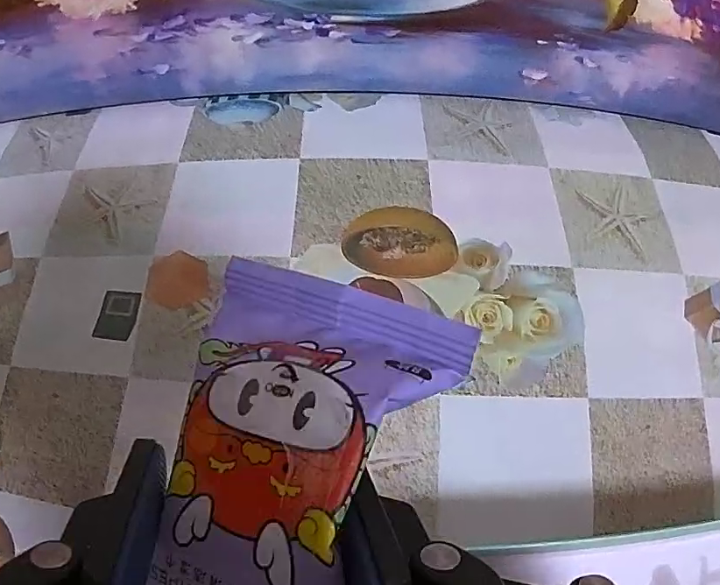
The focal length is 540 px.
Tell me how far into the scene the spot at pixel (377, 536) sits, measured from the camera. Round it.
Approximately 9 cm
Work out how far the spot at pixel (572, 325) is from the camera's viewpoint. Round it.
Approximately 23 cm
Would you say the spot at pixel (151, 138) or the spot at pixel (650, 526) is farther from the camera?
The spot at pixel (151, 138)
